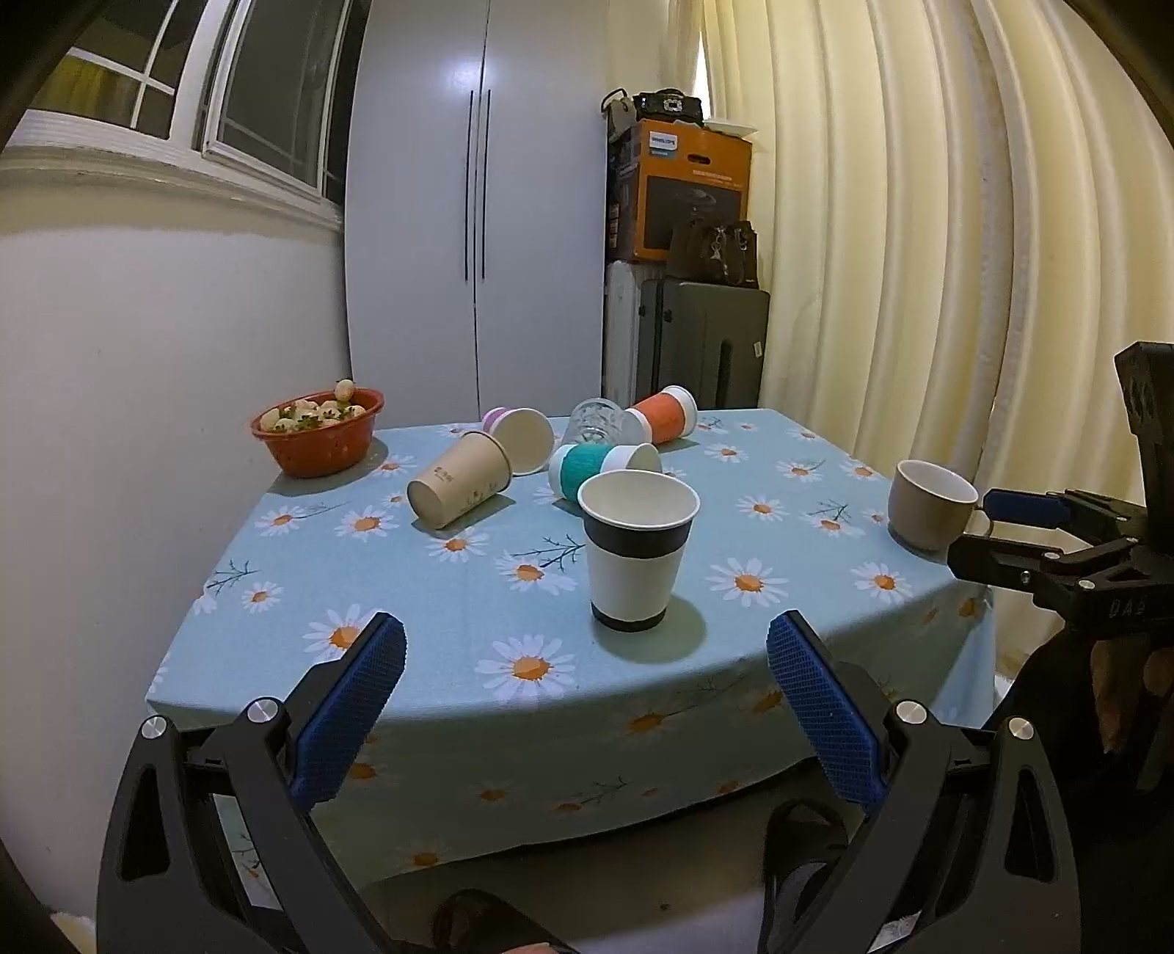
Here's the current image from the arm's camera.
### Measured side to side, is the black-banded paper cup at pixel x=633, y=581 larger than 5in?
No

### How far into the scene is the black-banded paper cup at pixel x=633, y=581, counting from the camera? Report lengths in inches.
Roughly 10.6in

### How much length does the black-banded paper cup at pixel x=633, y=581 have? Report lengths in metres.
Roughly 0.106m

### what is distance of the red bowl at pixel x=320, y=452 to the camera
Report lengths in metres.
Roughly 0.458m

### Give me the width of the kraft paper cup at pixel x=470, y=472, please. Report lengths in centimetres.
Roughly 5.5cm

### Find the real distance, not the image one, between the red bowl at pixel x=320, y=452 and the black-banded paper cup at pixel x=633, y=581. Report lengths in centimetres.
Roughly 39.9cm

